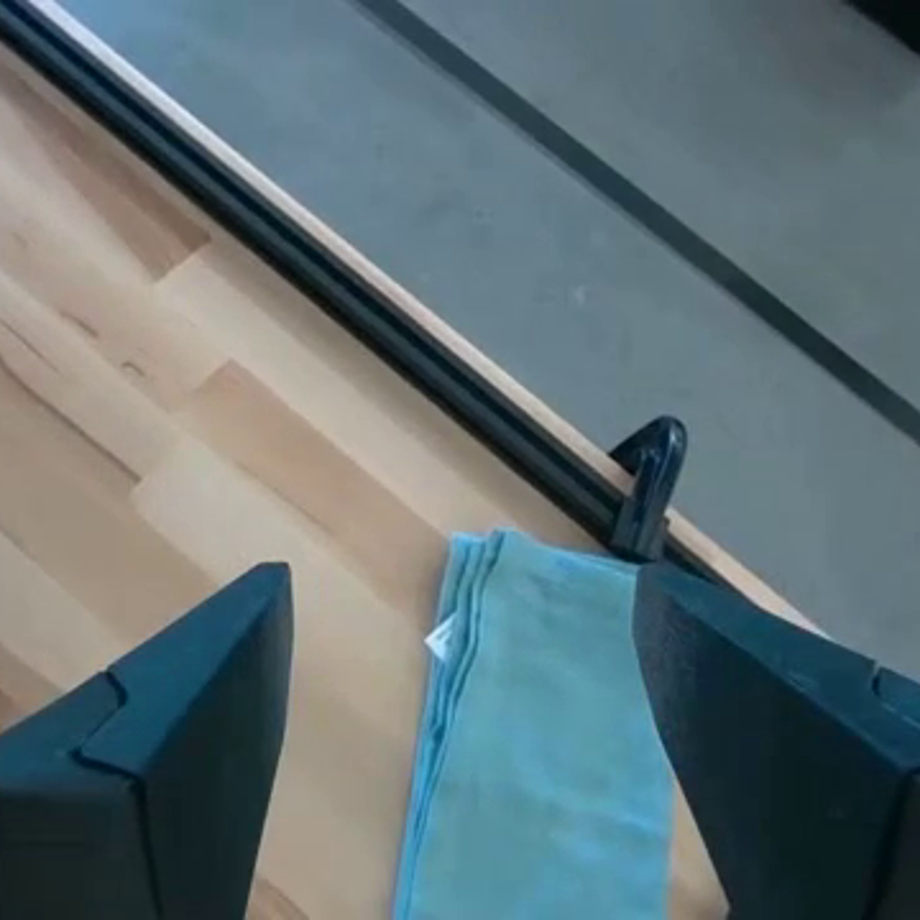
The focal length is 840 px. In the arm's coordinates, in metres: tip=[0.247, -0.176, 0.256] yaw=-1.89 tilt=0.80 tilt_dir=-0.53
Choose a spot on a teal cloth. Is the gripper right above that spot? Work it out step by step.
Teal cloth: at (540, 813)
Going straight down, the gripper lands at: (297, 751)
Error right in the picture ≈ 0.106 m
Error up in the picture ≈ -0.024 m
Picture right, in the arm's axes = (cos(yaw), sin(yaw)) = (cos(-1.89), sin(-1.89)) = (-0.314, -0.949)
Picture up, in the arm's axes = (-sin(yaw), cos(yaw)) = (0.949, -0.314)
Move = error right × picture right + error up × picture up = 0.106 × (-0.314, -0.949) + (-0.024) × (0.949, -0.314) = (-0.056, -0.093) m
Target = tip + move = (0.247, -0.176) + (-0.056, -0.093) = (0.191, -0.269) m
Distance to move = √((-0.056)² + (-0.093)²) = 0.109 m
Lined up (within 0.02 m)? 0.109 ≥ 0.02, so no
